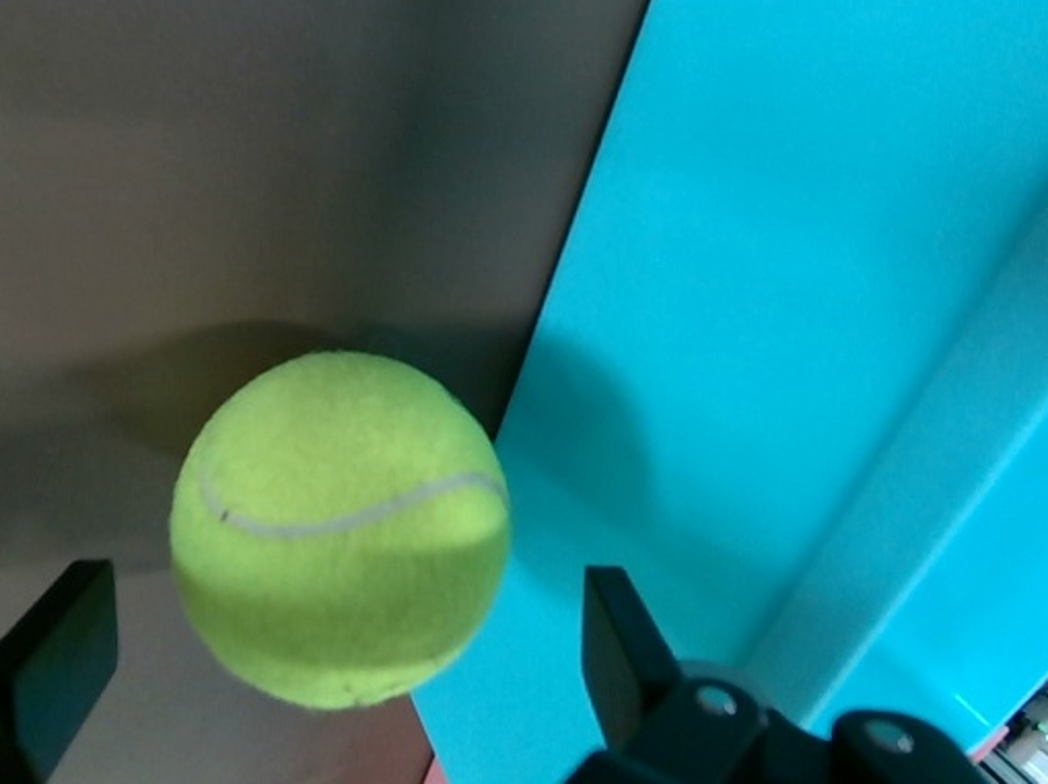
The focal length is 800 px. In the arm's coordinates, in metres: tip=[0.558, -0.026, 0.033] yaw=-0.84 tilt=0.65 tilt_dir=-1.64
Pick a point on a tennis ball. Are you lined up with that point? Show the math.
Tennis ball: at (342, 507)
Where the gripper would land if lowered vertically: (356, 583)
Offset right in the image ≈ -0.004 m
Offset up in the image ≈ 0.030 m
Image right, in the arm's axes = (cos(yaw), sin(yaw)) = (cos(-0.84), sin(-0.84)) = (0.667, -0.745)
Image up, in the arm's axes = (-sin(yaw), cos(yaw)) = (0.745, 0.667)
Move = offset right * image right + offset up * image up = -0.004 * (0.667, -0.745) + 0.030 * (0.745, 0.667) = (0.020, 0.023) m
Target = tip + move = (0.558, -0.026) + (0.020, 0.023) = (0.578, -0.003) m
Length of the move = sqrt(0.020^2 + 0.023^2) = 0.030 m
Lined up (within 0.02 m)? 0.030 >= 0.02, so no
